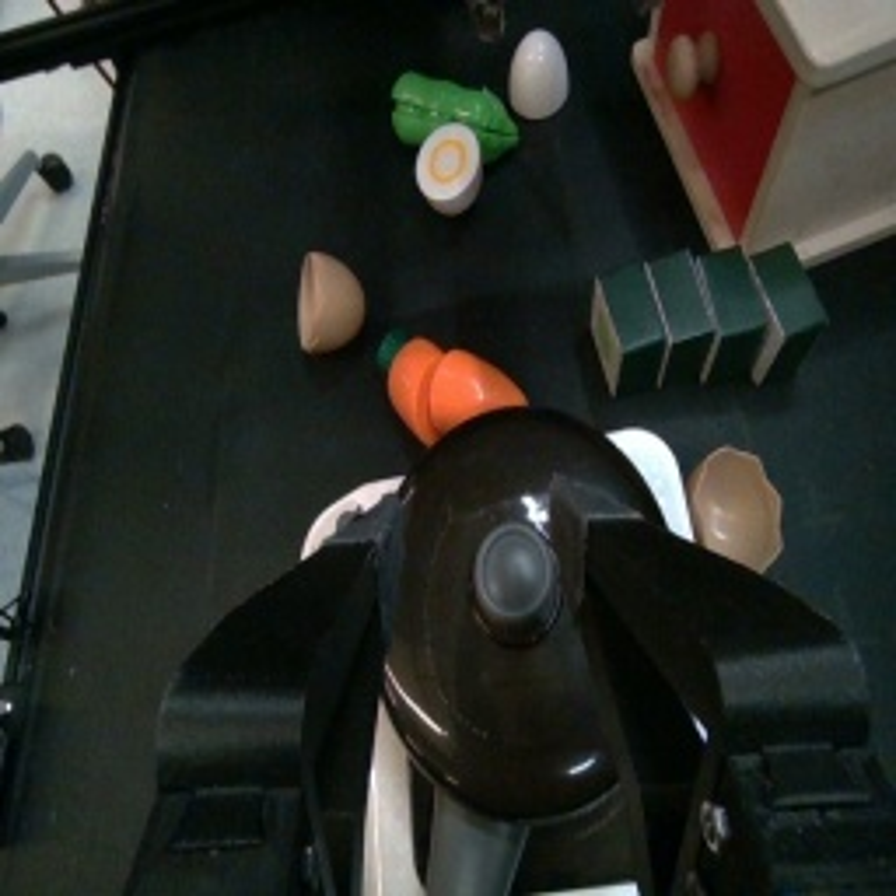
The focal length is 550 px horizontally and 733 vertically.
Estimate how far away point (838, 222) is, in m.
0.285
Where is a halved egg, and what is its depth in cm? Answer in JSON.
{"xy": [453, 169], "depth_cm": 32.6}
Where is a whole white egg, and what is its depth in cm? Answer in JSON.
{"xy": [540, 71], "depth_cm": 34.4}
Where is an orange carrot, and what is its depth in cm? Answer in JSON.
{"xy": [449, 379], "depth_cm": 27.4}
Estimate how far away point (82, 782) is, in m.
0.271
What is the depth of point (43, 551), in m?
0.317
